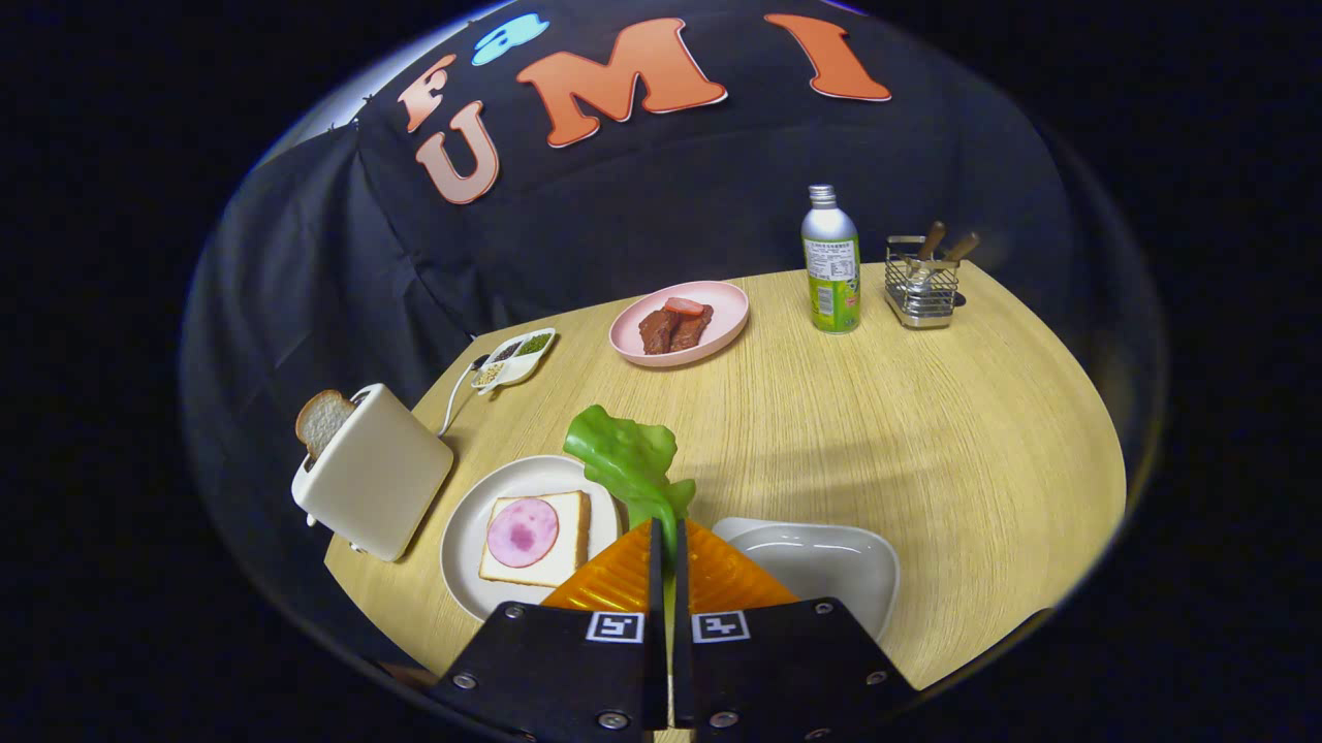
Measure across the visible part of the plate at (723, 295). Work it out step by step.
Real size ≈ 20.7 cm
Edges: (613, 346), (748, 301)
Apparent size = sqrt((748 - 613)^2 + (346 - 301)^2) = 142 px
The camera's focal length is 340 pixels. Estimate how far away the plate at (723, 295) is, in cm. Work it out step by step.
Distance = focal length * real size / apparent size = 340 * 20.7 / 142 = 49.6 cm
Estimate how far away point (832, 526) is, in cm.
18.9
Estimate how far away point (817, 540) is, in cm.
19.4
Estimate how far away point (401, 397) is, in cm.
90.2
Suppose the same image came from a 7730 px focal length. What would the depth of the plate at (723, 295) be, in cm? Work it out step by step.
Distance = focal length * real size / apparent size = 7730 * 20.7 / 142 = 1126.8 cm
